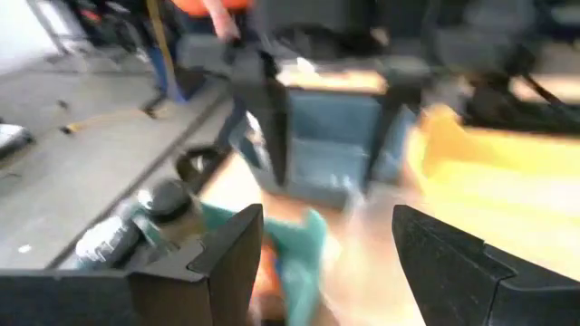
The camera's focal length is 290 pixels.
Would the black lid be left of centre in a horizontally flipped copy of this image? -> no
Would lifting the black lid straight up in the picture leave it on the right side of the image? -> no
